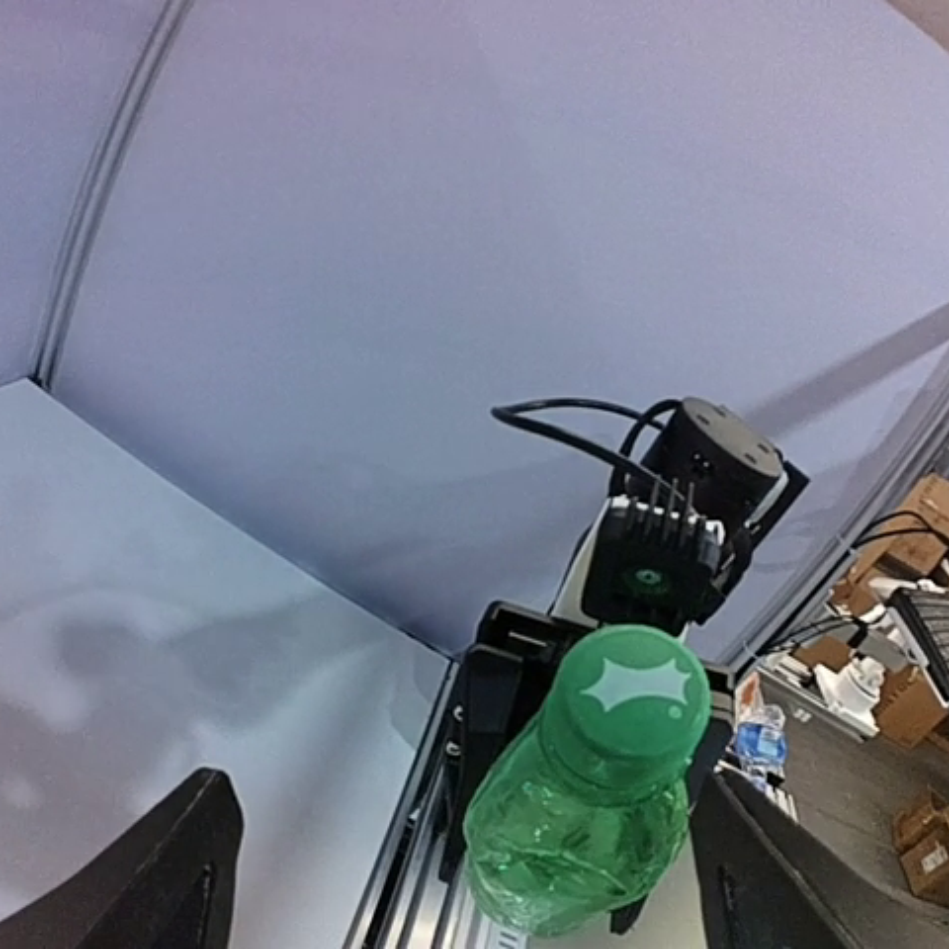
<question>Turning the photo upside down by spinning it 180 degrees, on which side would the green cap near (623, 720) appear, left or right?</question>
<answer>left</answer>
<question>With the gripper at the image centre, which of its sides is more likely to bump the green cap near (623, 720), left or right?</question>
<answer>right</answer>
